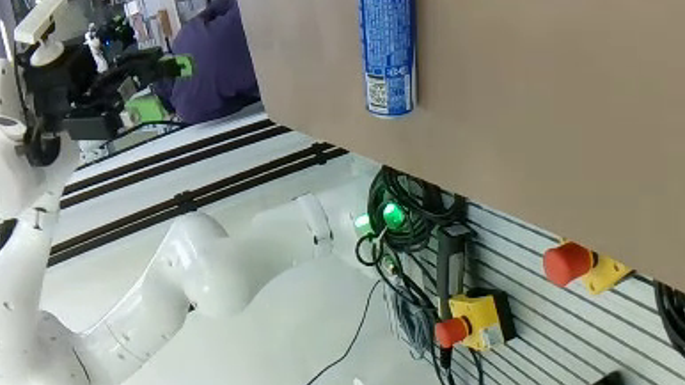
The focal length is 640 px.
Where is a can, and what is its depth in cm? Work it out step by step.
Position in the image: (387, 23)
Opposite edges: (362, 48), (414, 45)
Size in the image = √((414 − 362)² + (48 − 45)²) = 52 px
Physical size ≈ 4.9 cm
Depth = focal length × physical size / size in the image = 640 × 4.9 / 52 = 60.3 cm
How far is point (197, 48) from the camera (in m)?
2.124
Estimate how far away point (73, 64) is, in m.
0.616
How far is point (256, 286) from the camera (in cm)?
103.9
